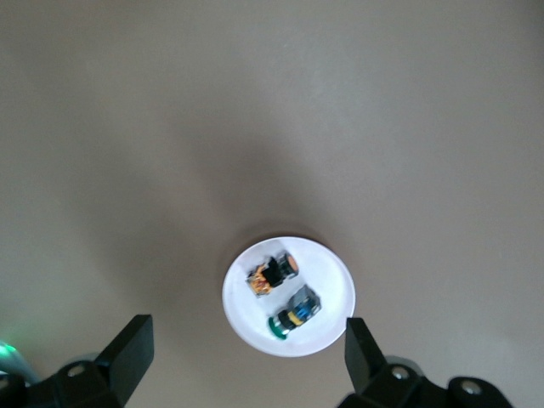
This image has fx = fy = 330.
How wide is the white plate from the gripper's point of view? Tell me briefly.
Around 0.187 m across.
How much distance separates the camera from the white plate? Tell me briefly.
Roughly 0.463 m.
